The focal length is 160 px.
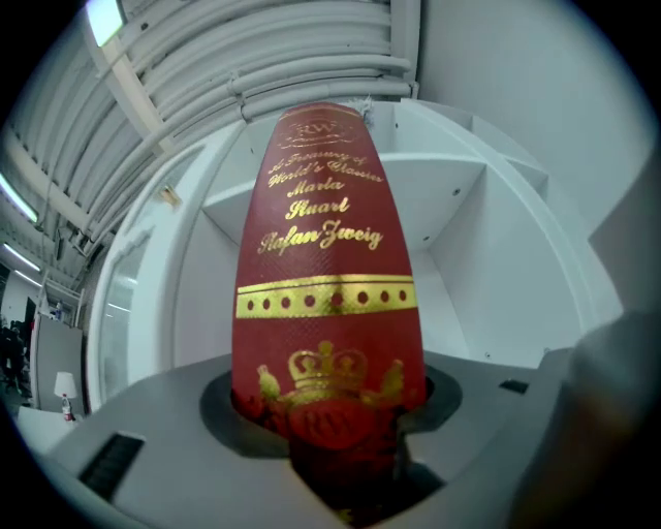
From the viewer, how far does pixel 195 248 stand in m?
0.128

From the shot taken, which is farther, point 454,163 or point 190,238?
point 454,163

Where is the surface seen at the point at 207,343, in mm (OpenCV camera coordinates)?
(-116, 74, 114)

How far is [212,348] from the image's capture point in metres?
0.118

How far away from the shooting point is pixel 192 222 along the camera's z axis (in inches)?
5.03

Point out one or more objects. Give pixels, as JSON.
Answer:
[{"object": "red hardback", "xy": [325, 270]}]

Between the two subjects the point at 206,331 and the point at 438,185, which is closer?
the point at 206,331

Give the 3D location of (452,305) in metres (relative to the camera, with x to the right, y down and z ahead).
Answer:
(0.273, 0.092, 0.293)

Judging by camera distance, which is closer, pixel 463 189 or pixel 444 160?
pixel 444 160

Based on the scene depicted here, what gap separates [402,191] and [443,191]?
0.246ft

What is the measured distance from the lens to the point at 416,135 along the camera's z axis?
10.35 inches

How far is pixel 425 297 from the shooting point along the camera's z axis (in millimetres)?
308

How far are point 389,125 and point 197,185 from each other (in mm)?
453

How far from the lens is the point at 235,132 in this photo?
236 millimetres

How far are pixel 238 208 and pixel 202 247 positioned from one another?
0.189 ft

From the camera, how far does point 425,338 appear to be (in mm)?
272

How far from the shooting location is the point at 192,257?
0.122m

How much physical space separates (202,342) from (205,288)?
2.07 inches
